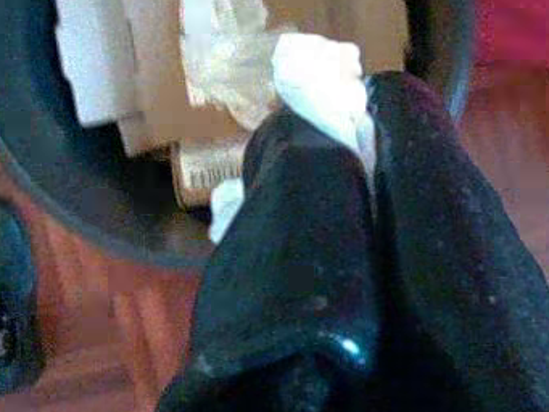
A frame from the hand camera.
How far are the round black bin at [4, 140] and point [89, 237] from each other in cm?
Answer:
7.3
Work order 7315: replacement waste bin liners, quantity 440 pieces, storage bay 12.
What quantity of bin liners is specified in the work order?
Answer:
440 pieces
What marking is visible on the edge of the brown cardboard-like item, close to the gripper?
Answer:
Dark barcode-like stripes
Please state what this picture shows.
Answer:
The picture shows a black gripper holding a crumpled white item over a round, dark bin containing cardboard-like pieces and other whitish material.
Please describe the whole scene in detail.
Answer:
Two black gripper fingers hold a crumpled white item, which resembles tissue or paper, over a round, dark bin. The bin contains brown cardboard-like pieces and whitish, crumpled material. It stands on a reddish-brown floor that looks like wood, with a dark object at the left edge and a patch of pinkish red in the upper right corner.
